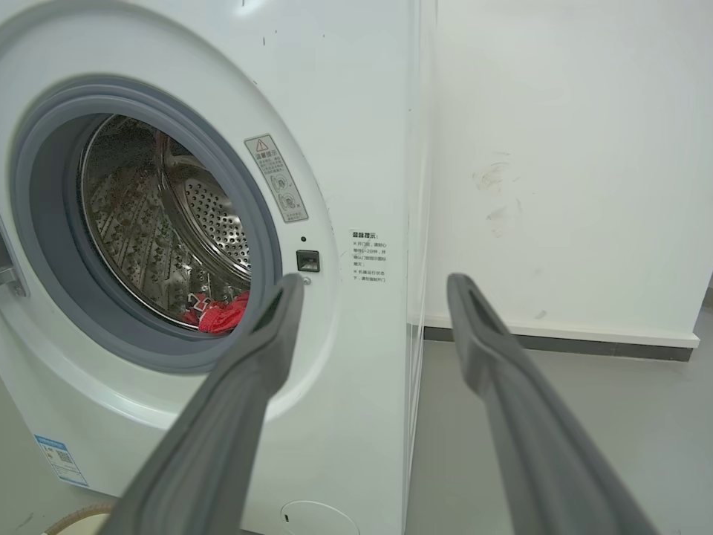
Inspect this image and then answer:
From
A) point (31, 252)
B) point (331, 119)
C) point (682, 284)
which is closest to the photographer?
point (331, 119)

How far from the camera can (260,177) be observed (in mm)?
340

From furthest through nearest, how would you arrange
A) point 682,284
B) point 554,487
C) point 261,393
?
point 682,284, point 261,393, point 554,487

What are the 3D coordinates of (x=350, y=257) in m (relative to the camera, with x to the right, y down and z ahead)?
(-0.005, -0.009, 0.329)

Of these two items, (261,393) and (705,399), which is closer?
(261,393)

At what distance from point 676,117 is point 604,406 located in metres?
0.641

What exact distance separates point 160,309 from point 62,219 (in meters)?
0.177

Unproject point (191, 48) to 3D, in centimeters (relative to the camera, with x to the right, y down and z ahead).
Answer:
(-13.6, -18.1, 30.2)

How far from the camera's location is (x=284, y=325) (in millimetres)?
92

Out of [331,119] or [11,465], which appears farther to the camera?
[11,465]

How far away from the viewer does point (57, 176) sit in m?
0.453

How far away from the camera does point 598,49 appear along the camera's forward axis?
2.312ft

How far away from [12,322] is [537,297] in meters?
1.027

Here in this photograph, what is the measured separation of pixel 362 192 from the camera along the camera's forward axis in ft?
0.993

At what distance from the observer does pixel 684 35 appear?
661mm

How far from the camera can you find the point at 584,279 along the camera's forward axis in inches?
34.75

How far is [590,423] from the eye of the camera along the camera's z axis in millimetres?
722

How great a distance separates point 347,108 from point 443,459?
0.666 meters

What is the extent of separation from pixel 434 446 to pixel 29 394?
0.689 metres

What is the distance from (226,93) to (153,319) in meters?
0.378

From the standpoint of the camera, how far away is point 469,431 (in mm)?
755

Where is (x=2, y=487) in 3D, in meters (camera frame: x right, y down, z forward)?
(-0.658, 0.410, 0.666)

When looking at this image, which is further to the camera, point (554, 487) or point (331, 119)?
point (331, 119)
